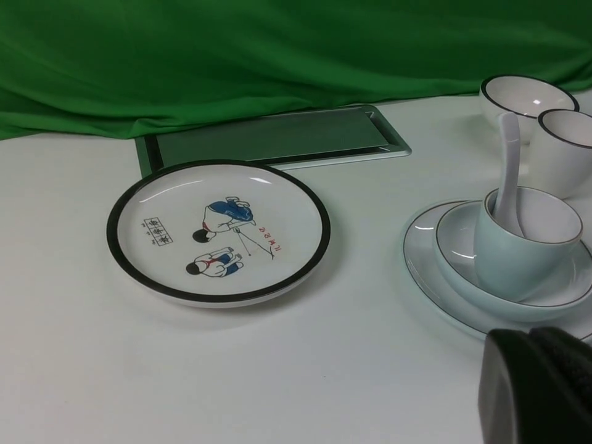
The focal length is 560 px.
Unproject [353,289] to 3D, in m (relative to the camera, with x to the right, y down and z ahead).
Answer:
(0.048, 0.057, 0.466)

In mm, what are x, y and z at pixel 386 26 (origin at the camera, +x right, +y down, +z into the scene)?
(108, -234, 668)

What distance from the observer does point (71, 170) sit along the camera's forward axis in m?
0.56

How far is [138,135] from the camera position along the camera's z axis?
615 millimetres

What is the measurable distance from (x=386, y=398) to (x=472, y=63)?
0.52 m

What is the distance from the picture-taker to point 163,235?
0.49m

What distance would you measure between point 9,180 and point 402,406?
41.9cm

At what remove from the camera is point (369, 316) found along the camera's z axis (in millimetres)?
445

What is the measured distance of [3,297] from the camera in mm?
434

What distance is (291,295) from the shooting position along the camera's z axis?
0.46 metres

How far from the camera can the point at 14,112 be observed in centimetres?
59.2

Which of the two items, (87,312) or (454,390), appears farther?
(87,312)

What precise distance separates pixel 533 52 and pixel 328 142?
34.3 centimetres

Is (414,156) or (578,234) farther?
(414,156)

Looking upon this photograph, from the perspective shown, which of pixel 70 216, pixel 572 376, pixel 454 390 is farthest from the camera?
pixel 70 216

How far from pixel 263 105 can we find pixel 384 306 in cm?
31.3

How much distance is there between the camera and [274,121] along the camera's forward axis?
0.67 meters

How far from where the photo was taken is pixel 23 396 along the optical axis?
14.62 inches

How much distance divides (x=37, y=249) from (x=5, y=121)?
0.19 meters

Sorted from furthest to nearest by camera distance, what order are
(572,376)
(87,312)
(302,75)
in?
(302,75)
(87,312)
(572,376)

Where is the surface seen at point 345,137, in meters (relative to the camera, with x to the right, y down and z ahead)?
(0.057, -0.099, 0.651)

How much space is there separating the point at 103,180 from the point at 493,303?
0.38 m

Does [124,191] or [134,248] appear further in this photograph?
[124,191]
